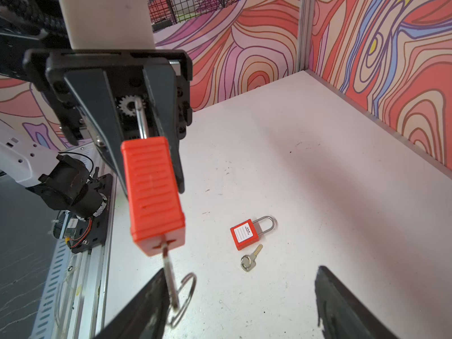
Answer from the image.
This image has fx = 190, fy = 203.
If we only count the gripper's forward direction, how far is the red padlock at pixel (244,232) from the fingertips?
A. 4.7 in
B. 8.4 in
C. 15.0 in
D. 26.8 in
B
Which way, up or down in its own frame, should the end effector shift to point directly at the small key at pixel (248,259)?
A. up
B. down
B
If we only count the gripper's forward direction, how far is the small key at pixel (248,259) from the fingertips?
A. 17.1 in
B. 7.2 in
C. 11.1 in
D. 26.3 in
B
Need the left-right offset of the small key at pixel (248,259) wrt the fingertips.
0.7 in to the right
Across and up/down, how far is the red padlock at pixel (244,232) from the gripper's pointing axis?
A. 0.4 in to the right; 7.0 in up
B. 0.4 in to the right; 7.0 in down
B
